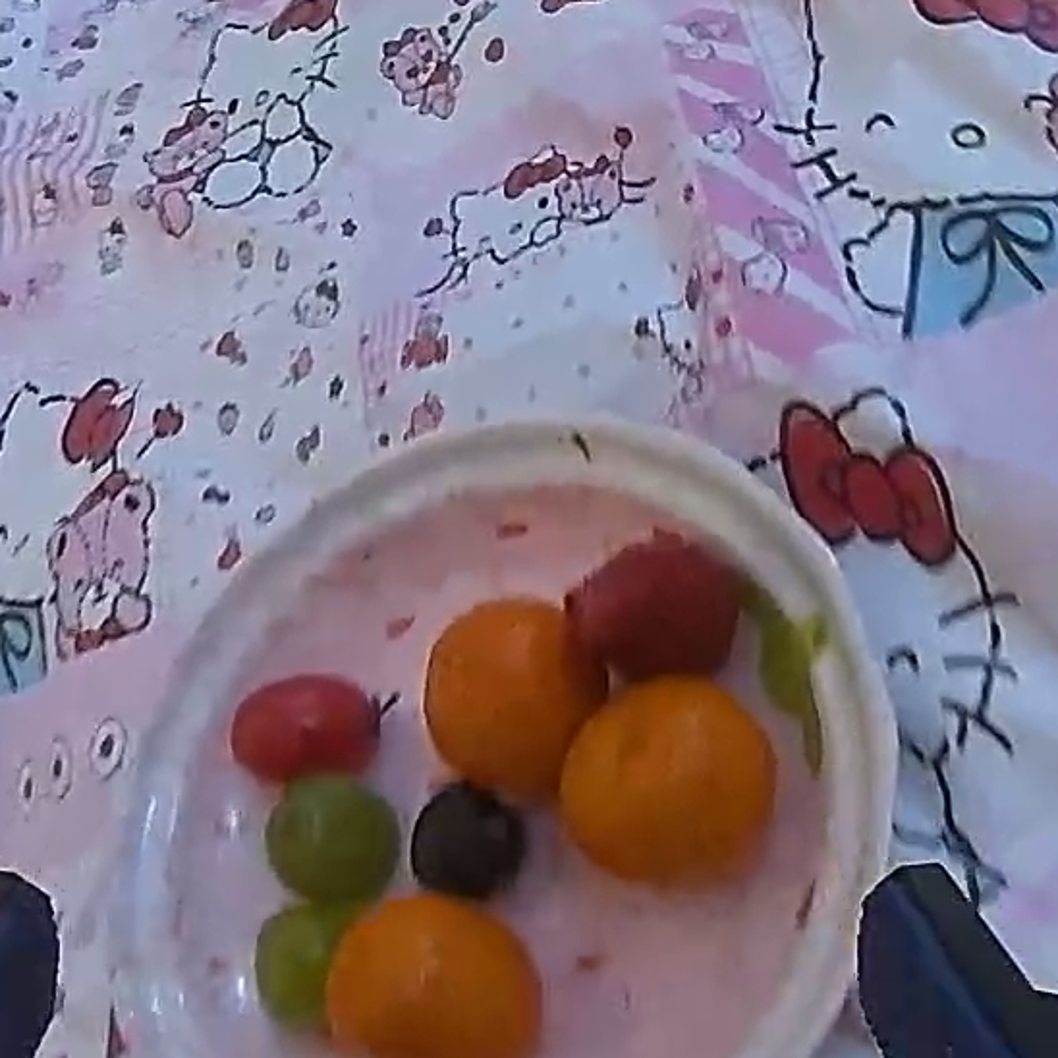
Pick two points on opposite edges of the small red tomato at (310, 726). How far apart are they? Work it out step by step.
Physical span: about 4.0 cm
Edges: (231, 739), (381, 715)
Apparent span = sqrt((381 - 231)^2 + (739 - 715)^2) = 152 px
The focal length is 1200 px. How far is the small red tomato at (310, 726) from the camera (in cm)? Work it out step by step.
Depth = focal length * physical span / apparent span = 1200 * 4.0 / 152 = 31.6 cm
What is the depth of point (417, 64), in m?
0.418
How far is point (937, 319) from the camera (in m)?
0.251
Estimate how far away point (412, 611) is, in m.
0.314
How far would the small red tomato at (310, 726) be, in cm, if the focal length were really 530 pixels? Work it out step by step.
Depth = focal length * physical span / apparent span = 530 * 4.0 / 152 = 13.9 cm
